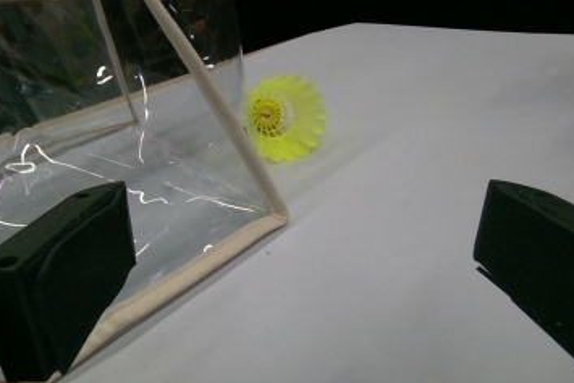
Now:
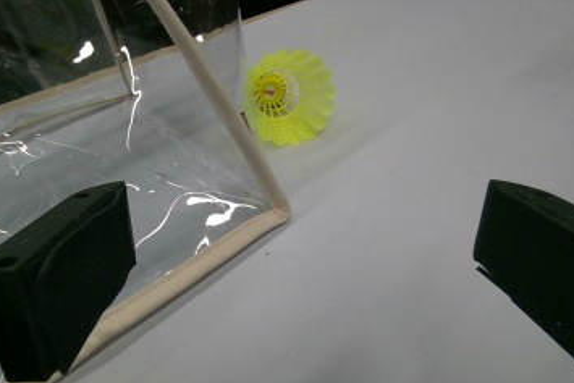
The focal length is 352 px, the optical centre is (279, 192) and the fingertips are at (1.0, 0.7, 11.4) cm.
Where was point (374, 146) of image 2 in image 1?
[364, 159]
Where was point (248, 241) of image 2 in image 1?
[249, 242]
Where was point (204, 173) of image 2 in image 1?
[206, 187]
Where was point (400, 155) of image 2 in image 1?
[388, 167]
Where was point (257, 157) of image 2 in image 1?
[258, 165]
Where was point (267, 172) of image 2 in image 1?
[267, 179]
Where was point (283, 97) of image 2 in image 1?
[278, 120]
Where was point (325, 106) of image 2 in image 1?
[317, 125]
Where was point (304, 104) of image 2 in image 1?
[298, 124]
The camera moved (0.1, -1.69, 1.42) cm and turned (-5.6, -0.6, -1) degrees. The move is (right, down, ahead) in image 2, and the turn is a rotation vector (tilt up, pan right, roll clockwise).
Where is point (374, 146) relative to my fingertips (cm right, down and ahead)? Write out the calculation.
Same point in image 1: (364, 159)
Lens distortion: small
With the camera's turn undone = (364, 159) rotated by (5.6, 0.6, 1) degrees = (370, 125)
Parallax in y = 125 - 146 = -21 px
Pixels from centre = 125 - 192 = -67 px
Depth = (focal length * move down - pixels from centre * move ahead) / parallax = (352 * (-1.69) - (-67) * 1.42) / (-21) = (-594.88 - (-95.14)) / (-21) = -499.74 / (-21) = 23.8 cm
Right of the camera = (x - centre x) * depth / focal length = (374 - 279) * 23.8 / 352 = 6.4 cm
Down from the camera = (y - centre y) * depth / focal length = (146 - 192) * 23.8 / 352 = -3.1 cm
Offset = (right, down, depth) - fingertips = (6.4, -3.1, 23.8) - (1.0, 0.7, 11.4) = (5.4, -3.8, 12.4) cm
Is that point where the fingertips would close? no
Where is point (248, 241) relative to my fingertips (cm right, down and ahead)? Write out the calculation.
Same point in image 1: (249, 242)
Lens distortion: small
With the camera's turn undone = (249, 242) rotated by (5.6, 0.6, 1) degrees = (252, 207)
Parallax in y = 207 - 241 = -34 px
Pixels from centre = 207 - 192 = 15 px
Depth = (focal length * move down - pixels from centre * move ahead) / parallax = (352 * (-1.69) - 15 * 1.42) / (-34) = (-594.88 - 21.3) / (-34) = -616.18 / (-34) = 18.1 cm
Right of the camera = (x - centre x) * depth / focal length = (248 - 279) * 18.1 / 352 = -1.6 cm
Down from the camera = (y - centre y) * depth / focal length = (241 - 192) * 18.1 / 352 = 2.5 cm
Offset = (right, down, depth) - fingertips = (-1.6, 2.5, 18.1) - (1.0, 0.7, 11.4) = (-2.6, 1.8, 6.7) cm
Is that point where the fingertips would close? no
